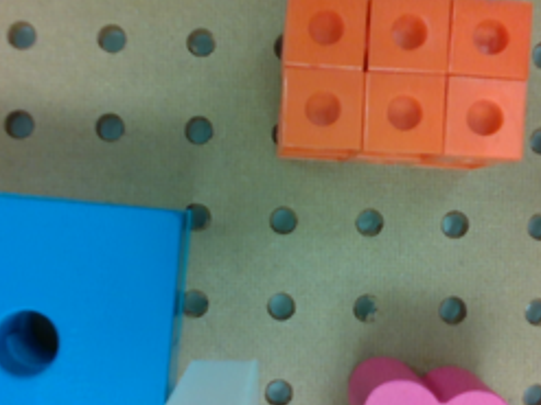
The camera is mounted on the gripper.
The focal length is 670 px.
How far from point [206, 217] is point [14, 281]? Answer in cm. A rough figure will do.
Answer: I get 5cm.
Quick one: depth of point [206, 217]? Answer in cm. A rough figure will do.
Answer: I'd estimate 19cm.
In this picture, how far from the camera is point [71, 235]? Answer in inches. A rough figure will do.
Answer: Roughly 6in from the viewpoint.
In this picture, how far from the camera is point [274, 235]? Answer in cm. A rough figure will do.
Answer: Roughly 19cm from the viewpoint.
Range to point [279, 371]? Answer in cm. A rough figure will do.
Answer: About 19cm from the camera.
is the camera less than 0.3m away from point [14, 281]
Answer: yes
